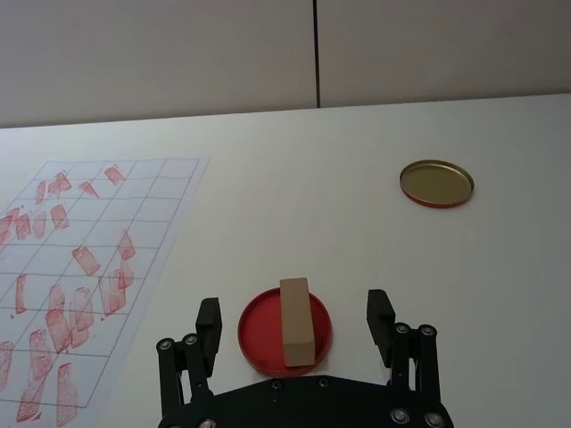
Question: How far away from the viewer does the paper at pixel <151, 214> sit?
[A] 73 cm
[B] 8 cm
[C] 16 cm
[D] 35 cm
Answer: [D]

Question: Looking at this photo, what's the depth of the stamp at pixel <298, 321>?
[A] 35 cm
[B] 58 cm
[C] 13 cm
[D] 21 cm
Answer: [D]

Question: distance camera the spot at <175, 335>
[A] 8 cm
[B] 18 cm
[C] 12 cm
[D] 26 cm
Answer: [D]

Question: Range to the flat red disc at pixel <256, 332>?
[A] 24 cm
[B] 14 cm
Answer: [A]

